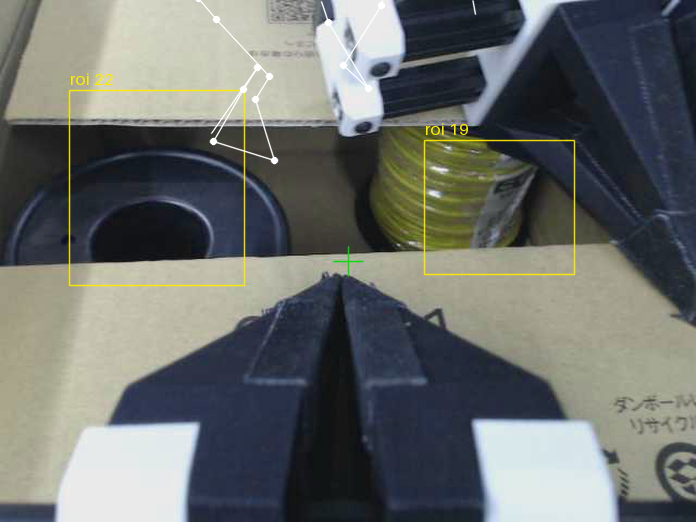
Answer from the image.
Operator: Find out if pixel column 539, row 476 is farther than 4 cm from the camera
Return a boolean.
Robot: True
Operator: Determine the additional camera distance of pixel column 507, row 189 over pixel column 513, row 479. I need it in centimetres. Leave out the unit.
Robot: 11.1
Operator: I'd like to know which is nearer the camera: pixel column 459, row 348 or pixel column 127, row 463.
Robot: pixel column 127, row 463
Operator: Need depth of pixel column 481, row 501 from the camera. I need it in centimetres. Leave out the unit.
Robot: 7.2
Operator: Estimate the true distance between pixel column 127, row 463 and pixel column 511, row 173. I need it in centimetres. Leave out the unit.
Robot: 13.3
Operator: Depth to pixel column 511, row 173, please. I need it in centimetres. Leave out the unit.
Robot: 18.1
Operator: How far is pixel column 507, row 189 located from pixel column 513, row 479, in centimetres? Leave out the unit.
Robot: 12.2
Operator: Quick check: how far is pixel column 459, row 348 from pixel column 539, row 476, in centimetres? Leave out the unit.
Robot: 2.9
